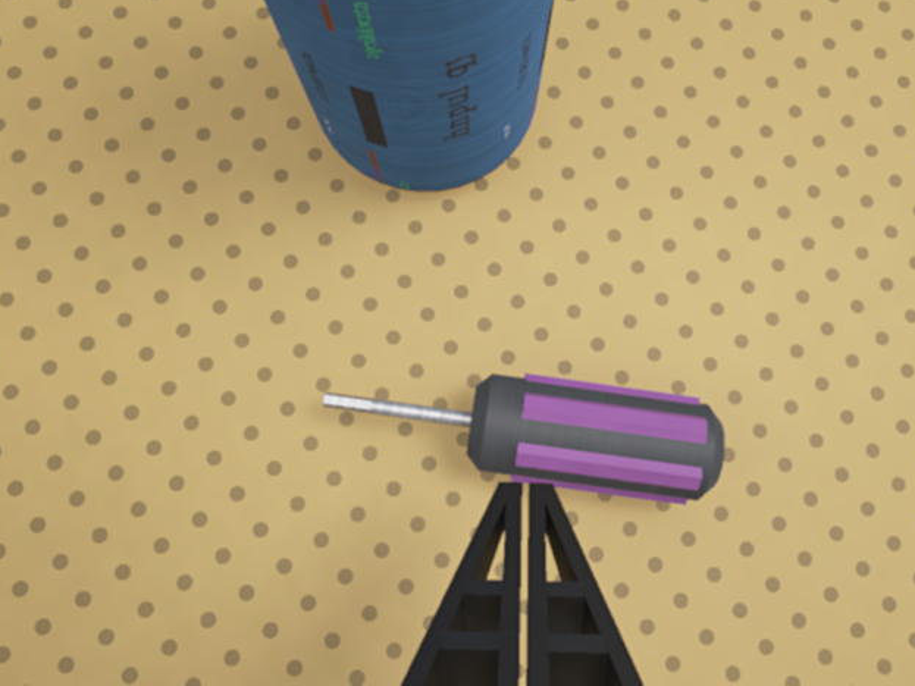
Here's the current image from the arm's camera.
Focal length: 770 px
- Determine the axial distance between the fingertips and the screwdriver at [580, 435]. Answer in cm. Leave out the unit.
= 2.9
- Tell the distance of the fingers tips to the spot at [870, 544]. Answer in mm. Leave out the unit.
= 96
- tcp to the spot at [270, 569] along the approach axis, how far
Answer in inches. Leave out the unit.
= 0.9
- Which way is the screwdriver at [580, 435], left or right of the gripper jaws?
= right
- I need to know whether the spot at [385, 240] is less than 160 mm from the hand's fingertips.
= yes
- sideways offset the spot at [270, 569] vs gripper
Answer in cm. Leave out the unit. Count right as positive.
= -5.5
